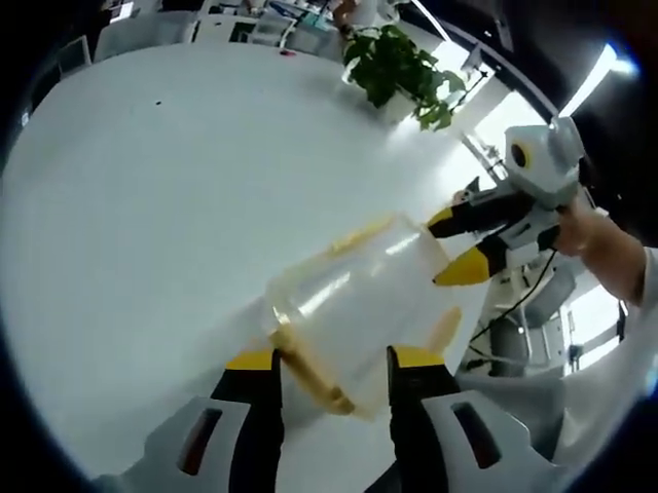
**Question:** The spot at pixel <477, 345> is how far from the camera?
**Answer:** About 139.7cm.

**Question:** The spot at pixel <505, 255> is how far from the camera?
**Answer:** About 13.6cm.

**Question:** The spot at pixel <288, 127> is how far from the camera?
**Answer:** About 31.4cm.

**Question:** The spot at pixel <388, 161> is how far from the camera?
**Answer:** About 41.6cm.

